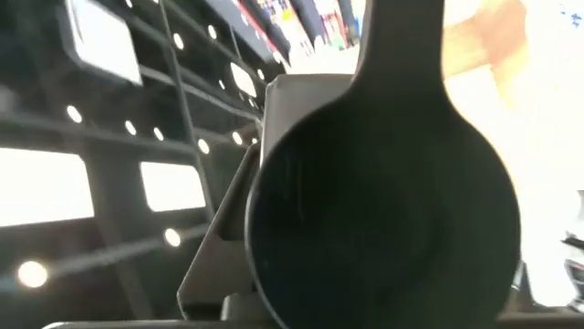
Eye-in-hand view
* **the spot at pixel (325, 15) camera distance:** 3.94 m
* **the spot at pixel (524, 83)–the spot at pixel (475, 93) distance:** 0.13 m
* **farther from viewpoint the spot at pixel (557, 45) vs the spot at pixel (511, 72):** The spot at pixel (511, 72)
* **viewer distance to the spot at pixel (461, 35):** 0.76 m
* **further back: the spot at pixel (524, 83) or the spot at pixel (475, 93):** The spot at pixel (475, 93)
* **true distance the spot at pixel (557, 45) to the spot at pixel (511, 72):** 0.28 m
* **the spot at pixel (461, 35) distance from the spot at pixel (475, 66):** 0.09 m
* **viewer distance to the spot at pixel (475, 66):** 0.76 m
